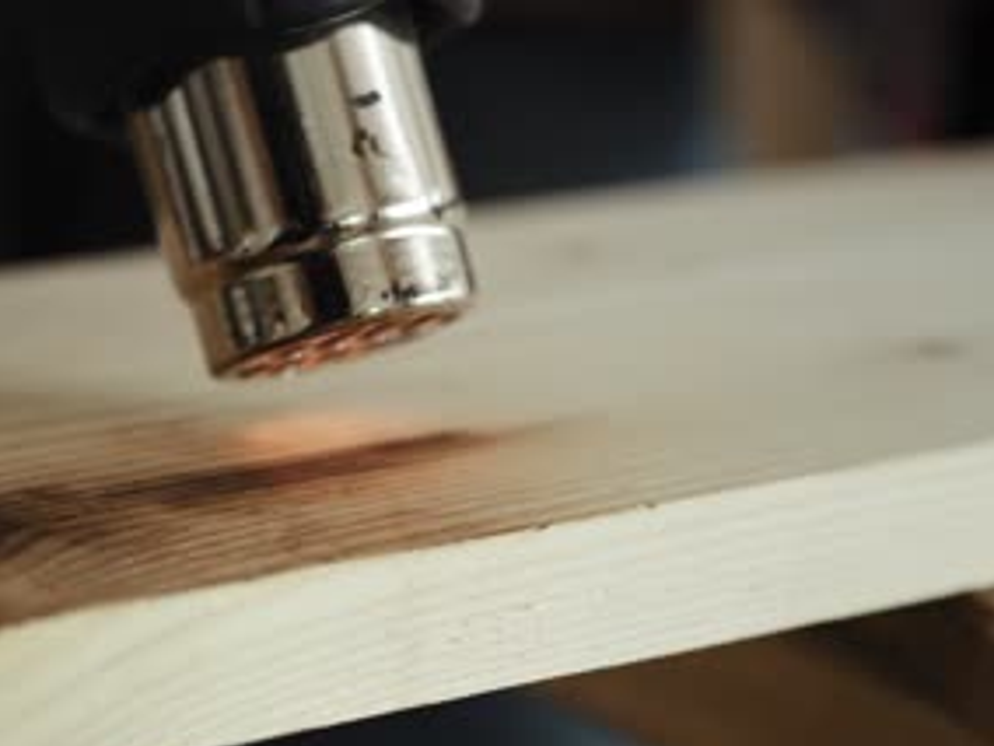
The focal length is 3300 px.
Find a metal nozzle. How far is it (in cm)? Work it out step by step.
Position in the image: (306, 201)
Opposite edges: (288, 50), (330, 358)
Size in pixels = sqrt((330 - 288)^2 + (358 - 50)^2) = 311 px
Physical size: about 4.0 cm
Depth = focal length * physical size / size in pixels = 3300 * 4.0 / 311 = 42.4 cm
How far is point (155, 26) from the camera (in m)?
0.42
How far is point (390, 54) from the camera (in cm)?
42.9
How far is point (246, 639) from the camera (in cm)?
37.9
